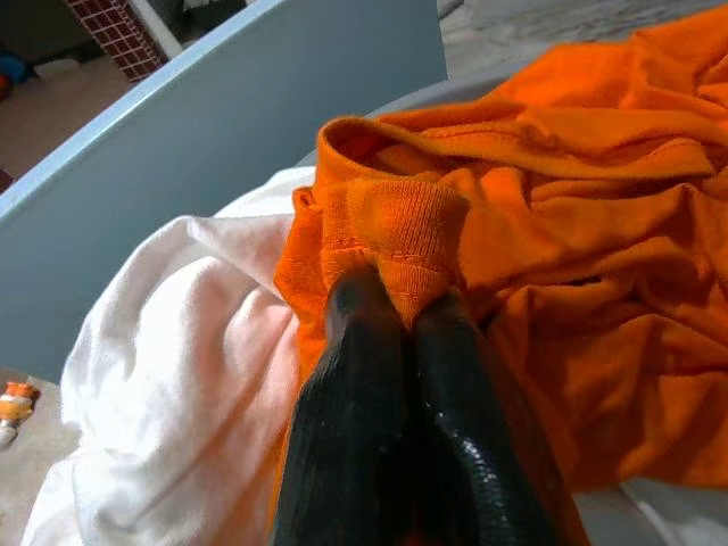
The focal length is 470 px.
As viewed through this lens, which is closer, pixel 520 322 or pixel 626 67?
pixel 520 322

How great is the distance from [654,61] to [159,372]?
0.707ft

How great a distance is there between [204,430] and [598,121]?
0.170m

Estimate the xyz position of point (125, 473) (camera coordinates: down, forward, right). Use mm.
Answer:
(53, 122, -64)

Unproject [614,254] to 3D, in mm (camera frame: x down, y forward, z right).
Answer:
(-6, 138, 74)

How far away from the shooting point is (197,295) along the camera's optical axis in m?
0.141

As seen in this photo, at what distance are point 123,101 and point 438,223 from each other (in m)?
0.241

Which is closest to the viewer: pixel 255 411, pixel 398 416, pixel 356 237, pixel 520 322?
pixel 398 416

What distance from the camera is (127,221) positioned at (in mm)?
263

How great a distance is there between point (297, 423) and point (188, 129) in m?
0.242

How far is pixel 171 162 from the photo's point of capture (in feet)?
0.860

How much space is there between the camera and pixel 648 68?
18.4cm

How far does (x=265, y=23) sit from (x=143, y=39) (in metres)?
1.536

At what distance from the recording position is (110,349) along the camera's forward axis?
0.151 m

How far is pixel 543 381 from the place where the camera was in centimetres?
12.8

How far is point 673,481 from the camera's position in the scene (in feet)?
0.478

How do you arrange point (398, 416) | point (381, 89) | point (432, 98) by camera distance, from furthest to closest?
point (381, 89) > point (432, 98) > point (398, 416)

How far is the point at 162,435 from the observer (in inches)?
4.88

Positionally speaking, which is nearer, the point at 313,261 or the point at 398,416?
the point at 398,416

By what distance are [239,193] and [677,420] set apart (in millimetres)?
253

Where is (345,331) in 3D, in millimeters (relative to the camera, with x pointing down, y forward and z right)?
(9, 69, -3)

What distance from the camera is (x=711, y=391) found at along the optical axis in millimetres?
142

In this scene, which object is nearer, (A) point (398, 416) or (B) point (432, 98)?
(A) point (398, 416)
